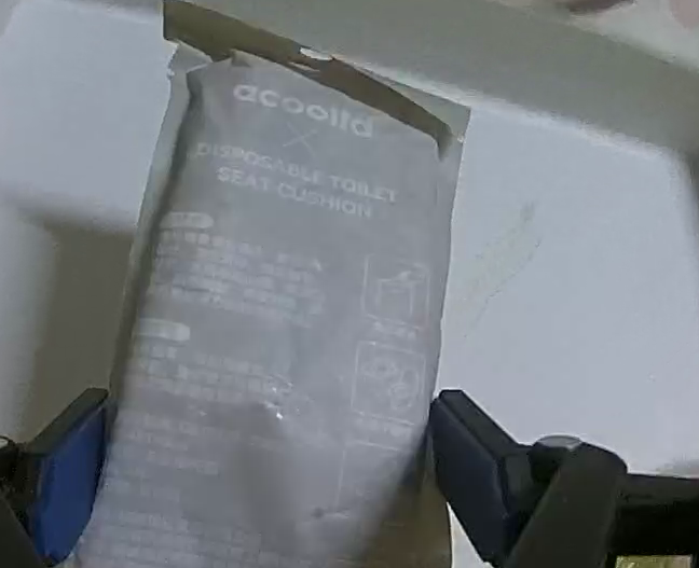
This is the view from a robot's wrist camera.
Operator: 49 cm: is pixel x=605, y=170 farther than that from the camera?
Robot: no
Operator: 44 cm: is pixel x=140, y=182 farther than that from the camera?
Robot: no
Operator: 14 cm: is pixel x=591, y=285 farther than that from the camera?
Robot: yes
Operator: 50 cm: is pixel x=19, y=304 farther than that from the camera?
Robot: no
Operator: 20 cm: is pixel x=192, y=557 farther than that from the camera?
Robot: no
Operator: 10 cm: is pixel x=109, y=275 farther than that from the camera?
Robot: yes
